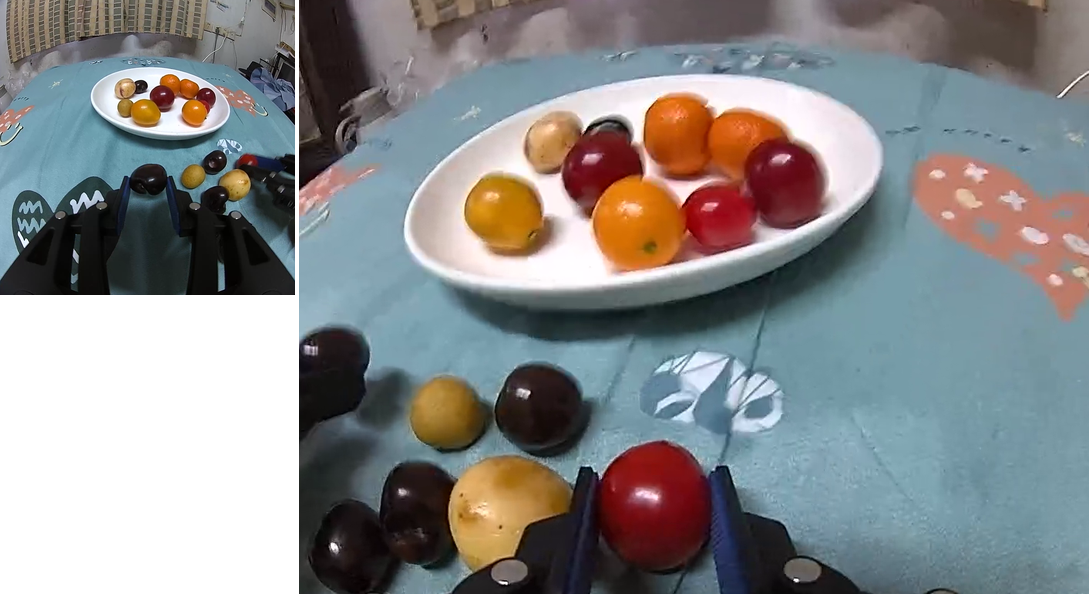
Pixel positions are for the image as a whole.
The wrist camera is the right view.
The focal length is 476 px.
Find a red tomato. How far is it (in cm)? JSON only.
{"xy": [655, 504], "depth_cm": 10.8}
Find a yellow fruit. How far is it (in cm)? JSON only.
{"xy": [509, 511], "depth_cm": 10.6}
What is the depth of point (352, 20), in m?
1.021
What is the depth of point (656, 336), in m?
0.176
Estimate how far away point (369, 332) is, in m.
0.208
